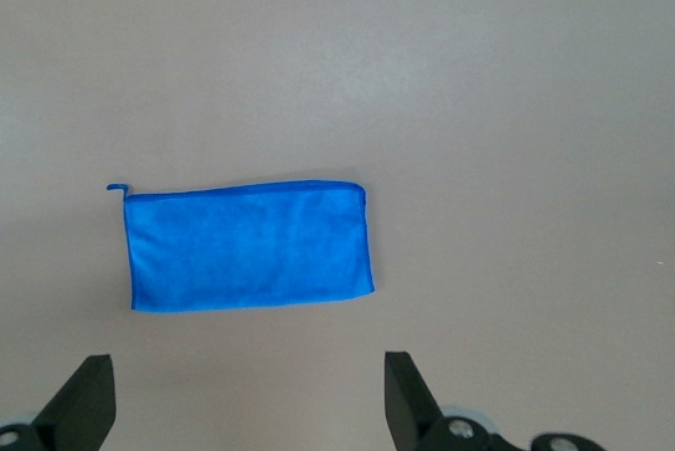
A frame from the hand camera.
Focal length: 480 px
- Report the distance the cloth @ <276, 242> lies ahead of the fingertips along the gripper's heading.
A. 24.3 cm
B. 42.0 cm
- B
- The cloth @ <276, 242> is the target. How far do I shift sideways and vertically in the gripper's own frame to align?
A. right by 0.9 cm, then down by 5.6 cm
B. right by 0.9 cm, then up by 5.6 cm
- A
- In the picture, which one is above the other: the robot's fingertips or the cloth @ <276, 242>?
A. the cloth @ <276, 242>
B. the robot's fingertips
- A
